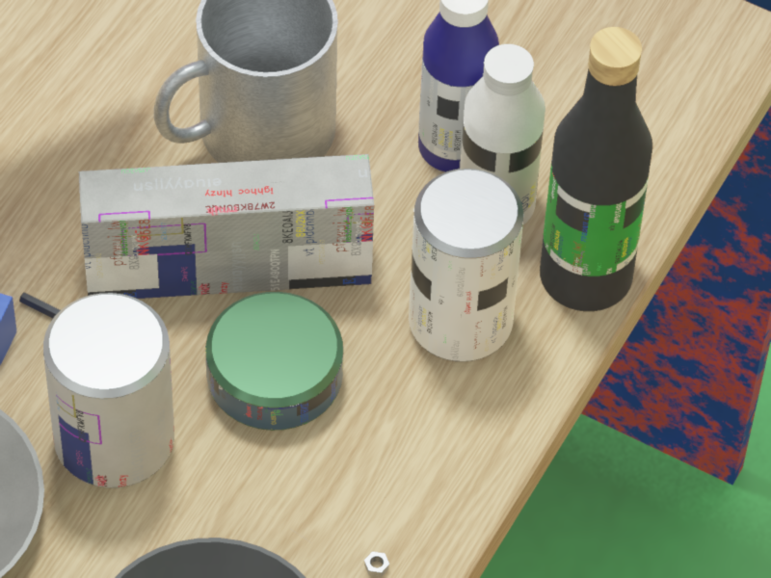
(1) Estimate the distance between the camera and the nut seen at <376, 558>.
Solution: Around 1.95 meters.
(2) What distance separates the bottle seen at <451, 76> from the camera?
Solution: Around 2.04 meters.
(3) please estimate depth for the box seen at <227, 226>
Solution: Around 2.00 meters.
(4) Say the depth of the spot at <523, 129>.
Solution: Around 2.01 meters.
